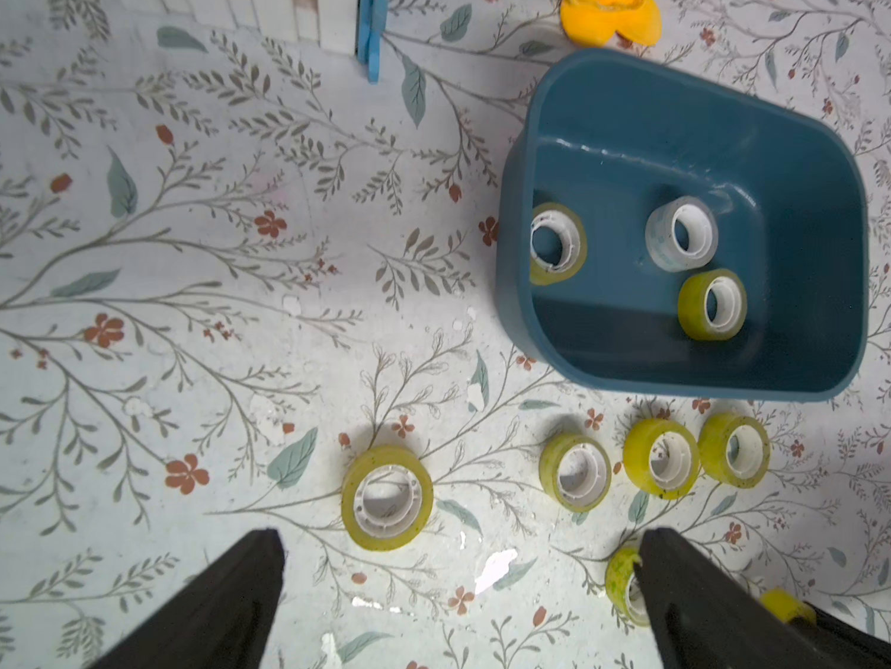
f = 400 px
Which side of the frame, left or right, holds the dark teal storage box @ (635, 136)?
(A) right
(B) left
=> A
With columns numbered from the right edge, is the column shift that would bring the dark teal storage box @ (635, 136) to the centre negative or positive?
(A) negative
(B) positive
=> B
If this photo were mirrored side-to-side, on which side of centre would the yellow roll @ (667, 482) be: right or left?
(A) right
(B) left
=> B
